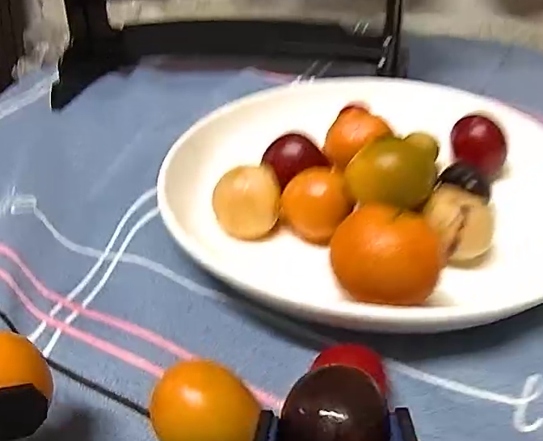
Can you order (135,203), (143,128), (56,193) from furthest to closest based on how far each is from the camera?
1. (143,128)
2. (56,193)
3. (135,203)

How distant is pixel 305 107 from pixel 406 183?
0.163 meters

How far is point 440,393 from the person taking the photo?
18.2 cm

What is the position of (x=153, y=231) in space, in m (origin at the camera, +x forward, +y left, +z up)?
(0.283, 0.068, -0.005)

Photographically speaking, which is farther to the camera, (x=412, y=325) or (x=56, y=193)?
(x=56, y=193)

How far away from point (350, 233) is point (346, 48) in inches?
11.73

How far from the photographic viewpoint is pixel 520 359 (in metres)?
0.187

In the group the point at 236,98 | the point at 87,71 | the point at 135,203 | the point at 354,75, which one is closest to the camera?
the point at 135,203

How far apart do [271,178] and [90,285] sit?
0.112 metres

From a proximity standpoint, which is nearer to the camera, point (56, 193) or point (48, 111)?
point (56, 193)

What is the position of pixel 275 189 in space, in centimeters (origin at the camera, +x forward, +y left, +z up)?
(25.7, -0.2, 1.6)

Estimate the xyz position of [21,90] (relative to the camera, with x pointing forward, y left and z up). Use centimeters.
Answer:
(53.2, 30.2, 16.4)

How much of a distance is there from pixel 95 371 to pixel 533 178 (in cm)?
27.4

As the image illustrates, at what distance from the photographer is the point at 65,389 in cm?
20.0

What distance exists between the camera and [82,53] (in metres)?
0.514

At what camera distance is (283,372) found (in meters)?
0.201

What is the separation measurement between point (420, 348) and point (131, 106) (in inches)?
13.99

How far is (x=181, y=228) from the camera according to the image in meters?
0.236

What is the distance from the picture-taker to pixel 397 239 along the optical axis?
0.579ft

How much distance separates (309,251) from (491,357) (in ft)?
0.347

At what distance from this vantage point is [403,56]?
455 millimetres

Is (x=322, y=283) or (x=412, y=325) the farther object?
(x=322, y=283)

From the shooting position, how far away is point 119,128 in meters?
0.411
